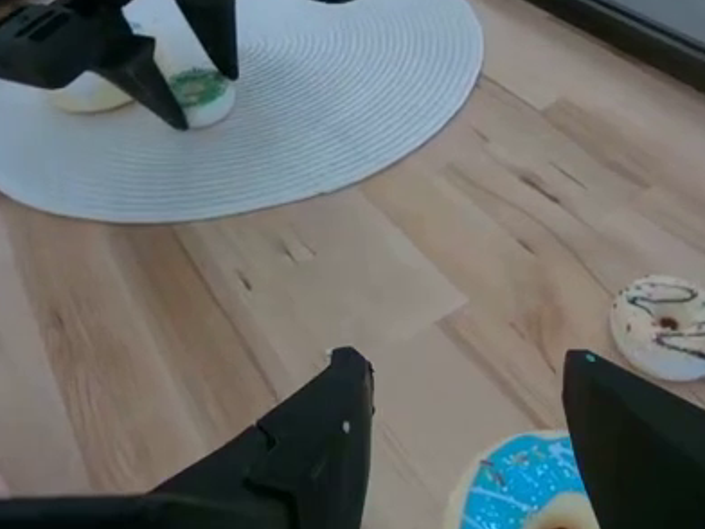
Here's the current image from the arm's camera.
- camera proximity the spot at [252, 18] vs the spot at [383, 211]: spot at [383, 211]
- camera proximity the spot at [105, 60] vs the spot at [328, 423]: spot at [328, 423]
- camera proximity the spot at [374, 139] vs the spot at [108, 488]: spot at [108, 488]
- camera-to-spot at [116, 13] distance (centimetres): 30.8
